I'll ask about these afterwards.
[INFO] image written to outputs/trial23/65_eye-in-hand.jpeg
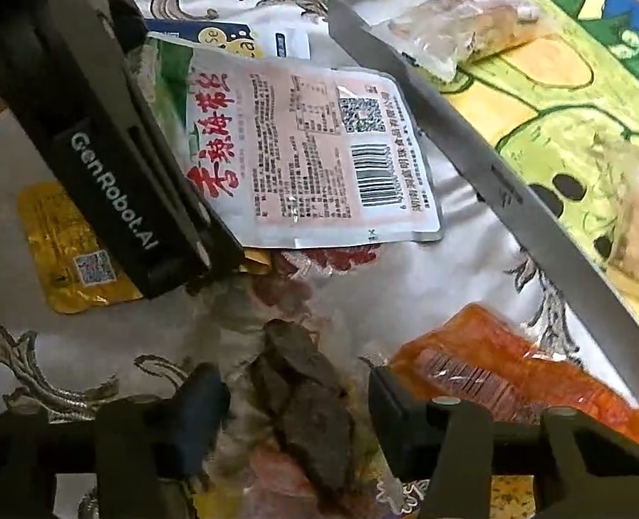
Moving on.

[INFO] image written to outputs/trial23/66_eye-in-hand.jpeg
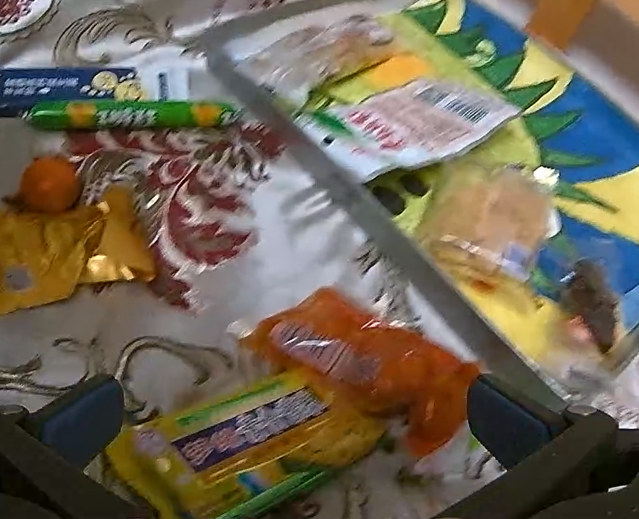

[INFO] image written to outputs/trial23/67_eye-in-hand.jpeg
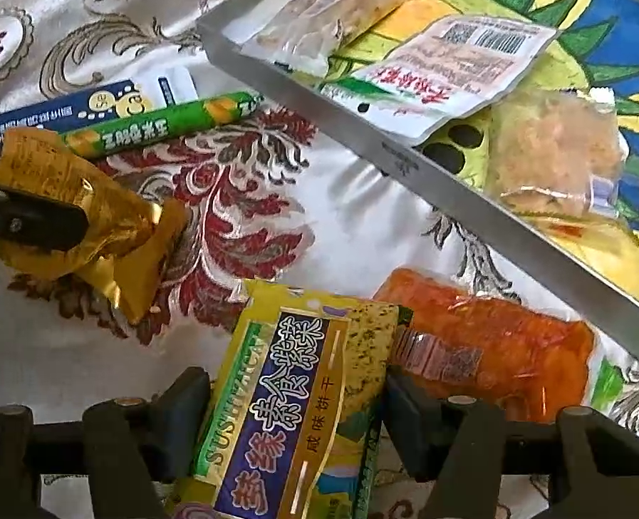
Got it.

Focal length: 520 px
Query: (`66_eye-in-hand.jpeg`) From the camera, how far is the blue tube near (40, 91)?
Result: 0.299 m.
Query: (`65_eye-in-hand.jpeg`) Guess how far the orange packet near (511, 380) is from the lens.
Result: 0.183 m.
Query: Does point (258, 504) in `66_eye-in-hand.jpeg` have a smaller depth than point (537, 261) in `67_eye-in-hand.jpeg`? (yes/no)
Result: Yes.
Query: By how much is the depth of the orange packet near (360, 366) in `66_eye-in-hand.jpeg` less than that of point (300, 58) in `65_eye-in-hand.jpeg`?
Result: 0.069 m.
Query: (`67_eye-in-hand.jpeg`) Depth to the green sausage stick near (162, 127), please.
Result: 0.281 m.
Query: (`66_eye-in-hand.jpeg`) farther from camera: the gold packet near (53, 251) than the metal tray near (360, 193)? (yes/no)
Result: No.
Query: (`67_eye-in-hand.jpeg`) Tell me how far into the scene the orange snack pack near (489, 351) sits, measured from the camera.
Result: 0.188 m.
